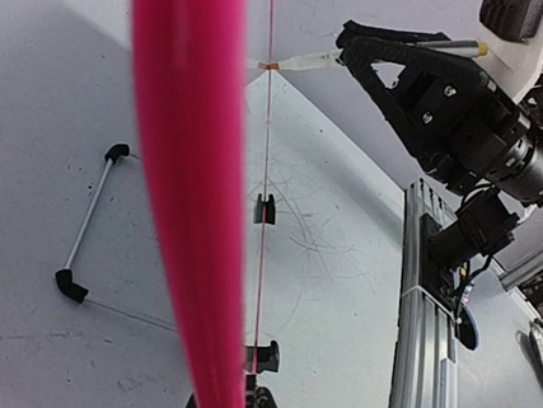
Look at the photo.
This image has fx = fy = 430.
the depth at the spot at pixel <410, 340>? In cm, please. Around 48.1 cm
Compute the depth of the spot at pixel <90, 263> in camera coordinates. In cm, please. Around 28.5 cm
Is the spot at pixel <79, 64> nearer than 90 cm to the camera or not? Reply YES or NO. YES
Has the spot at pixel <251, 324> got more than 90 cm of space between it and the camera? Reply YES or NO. NO
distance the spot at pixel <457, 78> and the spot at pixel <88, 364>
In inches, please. Around 10.9 in
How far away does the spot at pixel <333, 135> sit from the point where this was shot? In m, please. Around 0.716 m
